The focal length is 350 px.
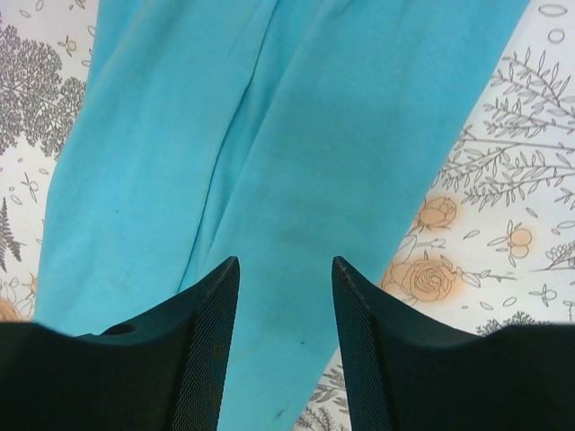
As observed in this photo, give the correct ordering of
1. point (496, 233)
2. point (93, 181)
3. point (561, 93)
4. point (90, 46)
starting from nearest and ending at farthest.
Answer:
point (561, 93) < point (496, 233) < point (90, 46) < point (93, 181)

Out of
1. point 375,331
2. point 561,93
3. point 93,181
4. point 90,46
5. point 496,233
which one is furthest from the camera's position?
point 93,181

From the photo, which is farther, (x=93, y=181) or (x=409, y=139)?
(x=93, y=181)

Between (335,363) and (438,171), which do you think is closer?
(438,171)

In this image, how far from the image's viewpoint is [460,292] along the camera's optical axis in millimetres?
199

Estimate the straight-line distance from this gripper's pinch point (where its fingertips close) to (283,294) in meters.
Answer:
0.078

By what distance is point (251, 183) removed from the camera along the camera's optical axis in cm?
20.5

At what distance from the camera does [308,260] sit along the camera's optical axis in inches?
8.39

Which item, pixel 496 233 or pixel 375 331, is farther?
pixel 496 233

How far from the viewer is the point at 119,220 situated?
0.236m

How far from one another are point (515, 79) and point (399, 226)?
9.0 cm

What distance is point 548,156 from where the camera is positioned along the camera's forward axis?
0.567 ft

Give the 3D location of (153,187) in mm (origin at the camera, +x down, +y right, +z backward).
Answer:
(-21, -86, -224)

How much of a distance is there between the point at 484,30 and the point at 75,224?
0.886 ft

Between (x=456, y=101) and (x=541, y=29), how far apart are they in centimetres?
4.5

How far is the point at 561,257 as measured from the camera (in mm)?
183

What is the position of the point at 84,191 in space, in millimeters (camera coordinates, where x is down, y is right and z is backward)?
(-19, -137, -235)

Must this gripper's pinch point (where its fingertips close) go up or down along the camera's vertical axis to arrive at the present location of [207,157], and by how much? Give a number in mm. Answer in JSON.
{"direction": "up", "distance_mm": 56}

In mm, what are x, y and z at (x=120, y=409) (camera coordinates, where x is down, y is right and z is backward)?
(29, -25, -53)

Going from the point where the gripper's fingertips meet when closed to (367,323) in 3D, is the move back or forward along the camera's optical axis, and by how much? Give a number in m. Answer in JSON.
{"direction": "back", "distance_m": 0.068}

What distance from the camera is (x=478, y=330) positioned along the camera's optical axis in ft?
0.666

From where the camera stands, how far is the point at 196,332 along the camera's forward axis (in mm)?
80

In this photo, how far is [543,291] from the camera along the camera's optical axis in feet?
0.622

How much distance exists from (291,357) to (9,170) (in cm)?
23.6

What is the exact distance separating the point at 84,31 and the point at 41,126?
6.9cm

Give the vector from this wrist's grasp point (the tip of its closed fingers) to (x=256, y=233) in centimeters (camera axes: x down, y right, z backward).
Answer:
(-1.1, -1.8, -6.7)

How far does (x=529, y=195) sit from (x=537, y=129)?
0.107ft
